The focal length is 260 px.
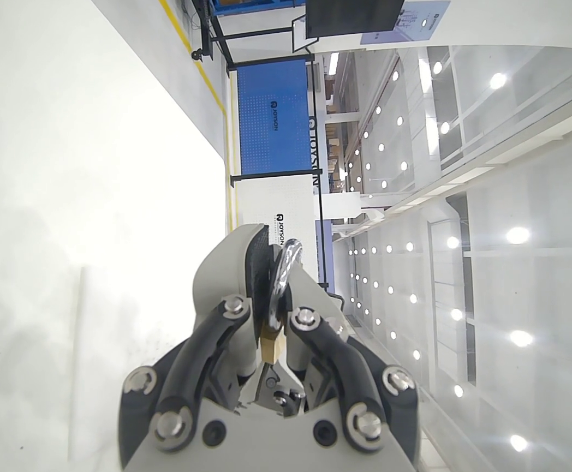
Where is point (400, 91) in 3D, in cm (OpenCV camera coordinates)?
(243.7, -305.8, 569.2)

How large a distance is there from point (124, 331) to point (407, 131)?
256.69 inches

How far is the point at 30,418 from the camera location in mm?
186

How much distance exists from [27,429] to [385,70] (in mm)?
6957

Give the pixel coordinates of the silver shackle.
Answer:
[287,262]

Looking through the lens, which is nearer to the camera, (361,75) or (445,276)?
(445,276)

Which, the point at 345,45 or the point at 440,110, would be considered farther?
the point at 440,110

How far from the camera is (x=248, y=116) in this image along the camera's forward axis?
341.6cm

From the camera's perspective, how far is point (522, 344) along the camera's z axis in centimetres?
351.0

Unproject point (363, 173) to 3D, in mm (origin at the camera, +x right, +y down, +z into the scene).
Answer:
(2013, -1608, 6931)

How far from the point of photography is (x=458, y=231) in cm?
486.0

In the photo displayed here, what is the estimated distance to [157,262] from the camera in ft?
1.318

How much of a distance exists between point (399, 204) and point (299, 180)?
309.0 cm

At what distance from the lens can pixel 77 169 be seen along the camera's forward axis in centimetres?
25.4

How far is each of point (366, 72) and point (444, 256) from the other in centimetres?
459.6

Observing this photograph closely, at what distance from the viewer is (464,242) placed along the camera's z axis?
480.0 cm

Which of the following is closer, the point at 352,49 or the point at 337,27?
the point at 337,27

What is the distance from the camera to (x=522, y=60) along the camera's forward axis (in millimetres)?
3512
